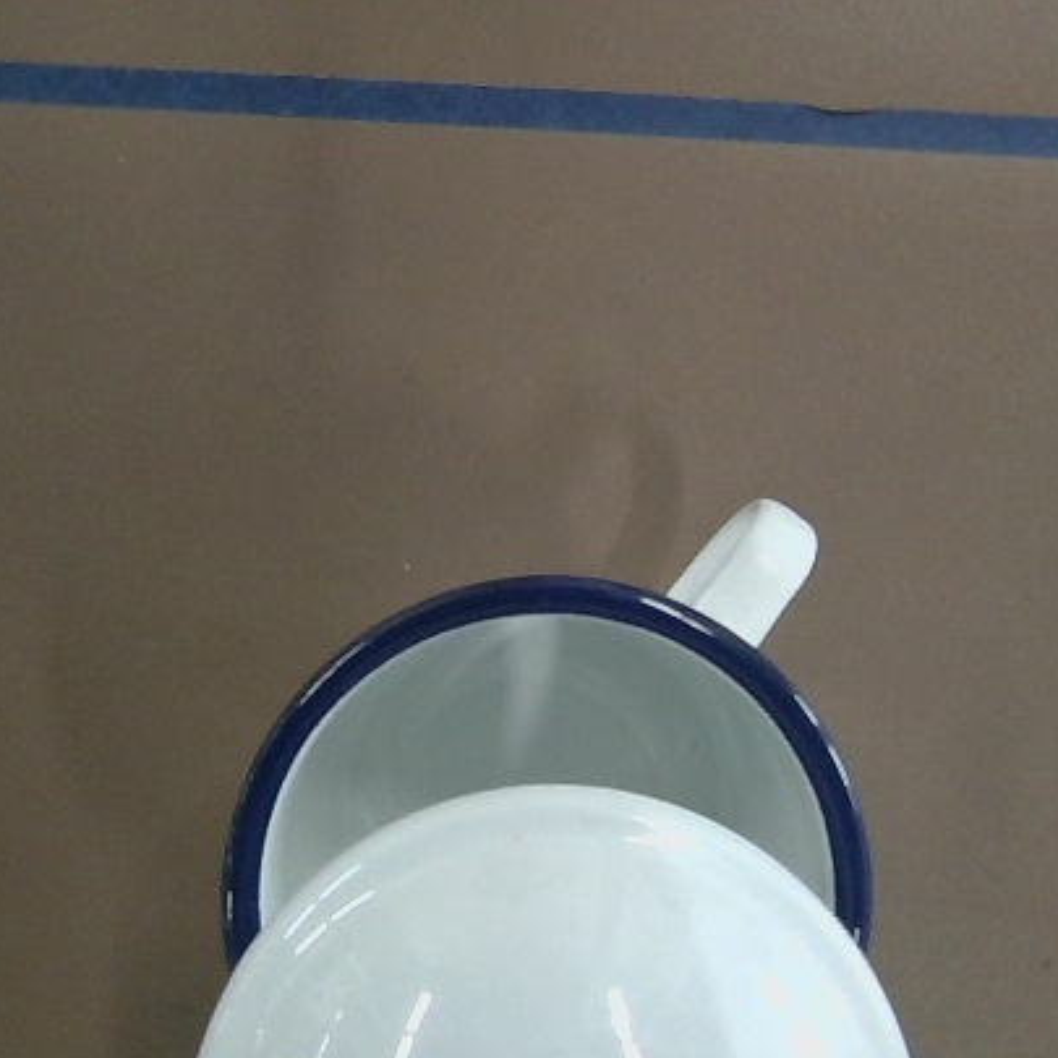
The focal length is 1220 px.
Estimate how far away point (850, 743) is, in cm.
30.0
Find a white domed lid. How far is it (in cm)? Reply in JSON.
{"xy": [523, 949], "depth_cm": 15.2}
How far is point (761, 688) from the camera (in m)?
0.204
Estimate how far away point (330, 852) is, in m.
0.221
